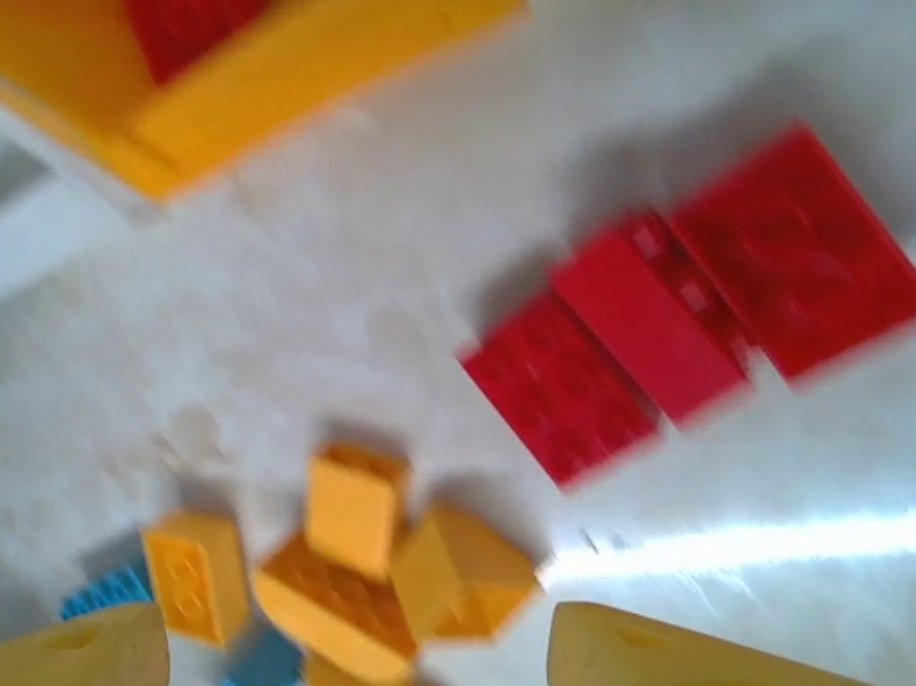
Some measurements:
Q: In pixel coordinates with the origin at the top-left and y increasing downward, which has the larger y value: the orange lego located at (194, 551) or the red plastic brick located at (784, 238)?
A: the orange lego
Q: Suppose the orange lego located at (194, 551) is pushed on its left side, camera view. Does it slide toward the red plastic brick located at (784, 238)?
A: yes
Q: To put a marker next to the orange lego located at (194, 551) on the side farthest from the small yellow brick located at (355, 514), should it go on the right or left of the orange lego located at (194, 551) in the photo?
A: left
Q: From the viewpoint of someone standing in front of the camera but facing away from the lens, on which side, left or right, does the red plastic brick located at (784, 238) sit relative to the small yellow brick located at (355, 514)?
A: right
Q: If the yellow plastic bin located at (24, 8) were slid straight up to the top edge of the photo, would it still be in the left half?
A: yes
